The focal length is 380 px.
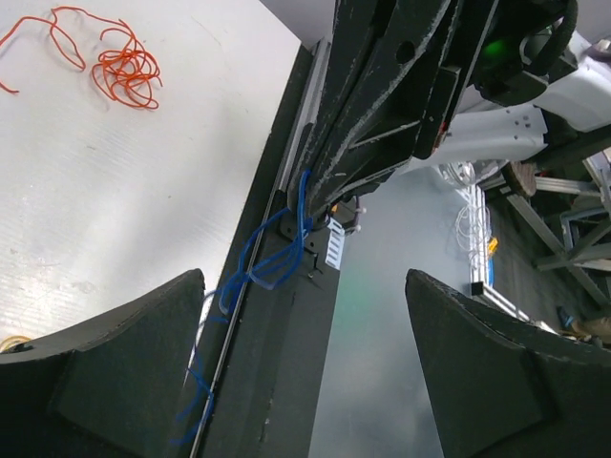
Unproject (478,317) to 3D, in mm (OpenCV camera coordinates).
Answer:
(43, 21, 94)

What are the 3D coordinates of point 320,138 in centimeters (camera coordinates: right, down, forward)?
(0.6, -4.3, 16.8)

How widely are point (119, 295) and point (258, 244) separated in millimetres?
167

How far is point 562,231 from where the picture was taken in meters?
3.853

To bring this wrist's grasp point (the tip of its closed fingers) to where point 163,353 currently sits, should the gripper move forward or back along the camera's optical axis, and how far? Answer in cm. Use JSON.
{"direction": "back", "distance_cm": 4.1}

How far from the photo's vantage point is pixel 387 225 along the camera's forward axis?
0.644 m

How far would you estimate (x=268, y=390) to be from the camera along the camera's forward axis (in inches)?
15.91

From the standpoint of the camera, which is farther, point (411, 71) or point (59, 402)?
point (411, 71)

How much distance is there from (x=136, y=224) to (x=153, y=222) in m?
0.017

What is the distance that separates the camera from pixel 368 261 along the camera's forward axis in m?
0.582

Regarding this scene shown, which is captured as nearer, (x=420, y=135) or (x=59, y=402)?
(x=59, y=402)

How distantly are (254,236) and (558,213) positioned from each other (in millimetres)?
4229

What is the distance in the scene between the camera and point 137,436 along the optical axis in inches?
3.67

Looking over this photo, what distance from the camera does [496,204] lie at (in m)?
3.504

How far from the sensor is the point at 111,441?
81 millimetres

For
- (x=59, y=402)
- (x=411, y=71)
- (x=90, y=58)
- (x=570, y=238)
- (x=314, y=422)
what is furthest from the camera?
(x=570, y=238)

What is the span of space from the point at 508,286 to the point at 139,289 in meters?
3.443

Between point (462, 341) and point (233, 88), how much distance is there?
1.550ft

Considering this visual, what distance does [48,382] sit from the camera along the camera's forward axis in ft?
0.201

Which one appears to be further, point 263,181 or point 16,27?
point 263,181

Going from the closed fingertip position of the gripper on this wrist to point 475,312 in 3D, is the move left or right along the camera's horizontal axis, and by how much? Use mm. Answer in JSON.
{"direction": "right", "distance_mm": 46}

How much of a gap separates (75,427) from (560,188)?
11.413 feet

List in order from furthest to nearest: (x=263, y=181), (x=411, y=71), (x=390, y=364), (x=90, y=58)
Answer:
(x=390, y=364), (x=263, y=181), (x=90, y=58), (x=411, y=71)

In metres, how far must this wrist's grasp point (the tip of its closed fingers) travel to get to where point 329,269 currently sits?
0.369

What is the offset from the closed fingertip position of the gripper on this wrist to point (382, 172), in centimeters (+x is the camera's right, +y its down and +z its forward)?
(4.2, -5.1, 5.3)

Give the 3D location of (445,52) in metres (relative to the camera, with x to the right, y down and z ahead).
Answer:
(0.063, -0.084, 0.170)

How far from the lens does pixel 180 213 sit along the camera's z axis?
395 millimetres
